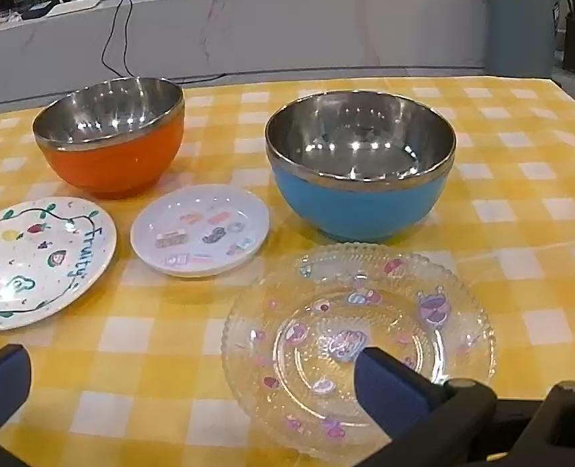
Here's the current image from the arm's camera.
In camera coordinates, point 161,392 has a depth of 24cm.
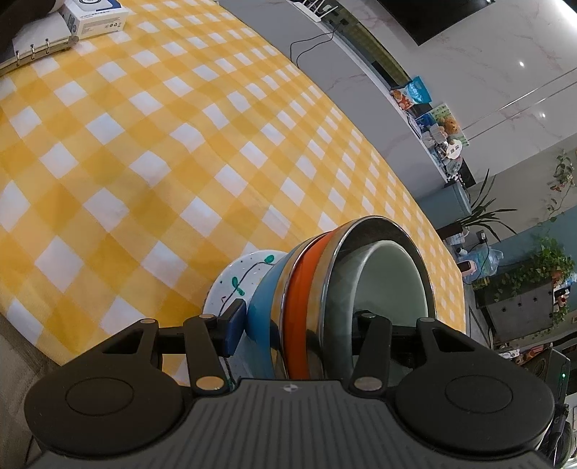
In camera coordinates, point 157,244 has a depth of 18cm.
